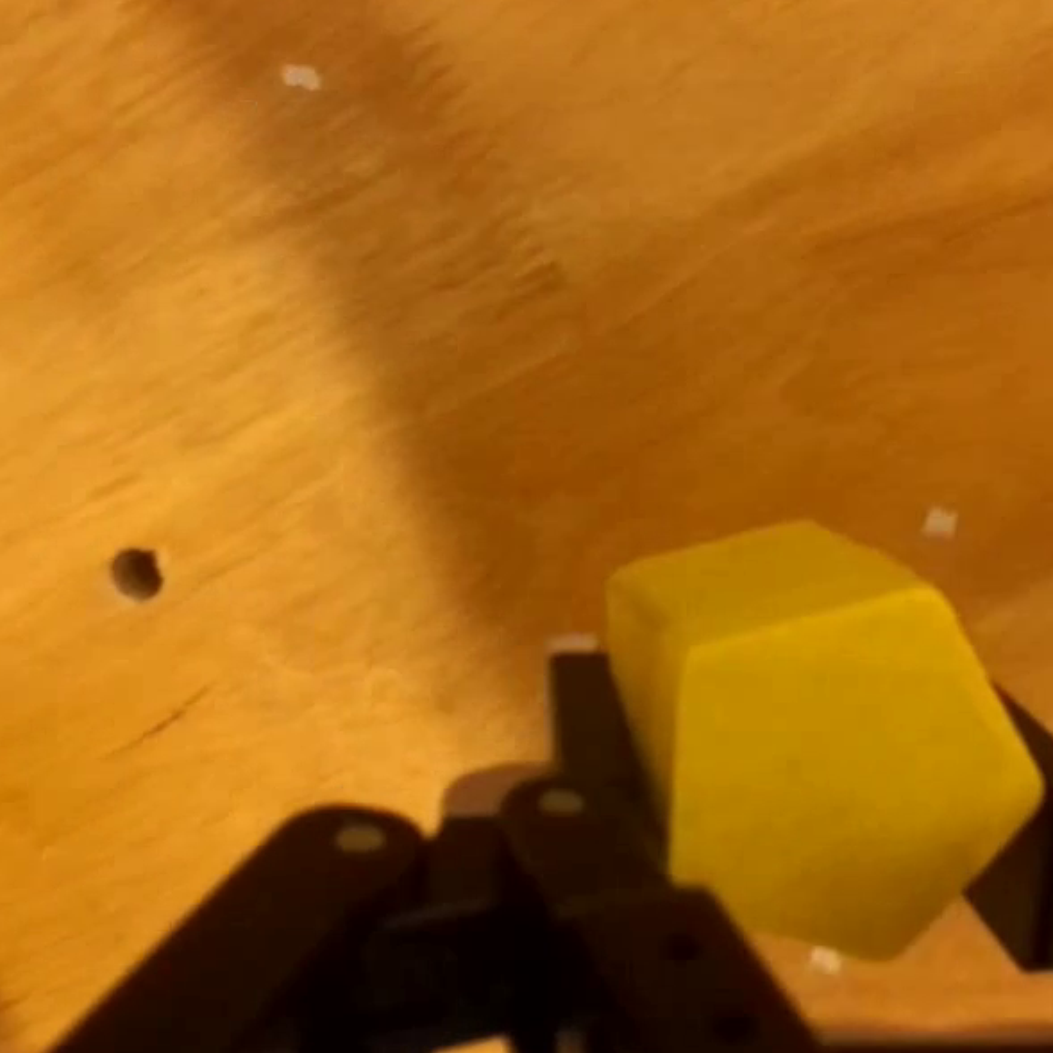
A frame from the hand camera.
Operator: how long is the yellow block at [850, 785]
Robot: 0.050 meters.
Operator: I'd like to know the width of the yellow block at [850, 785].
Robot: 0.035 meters.
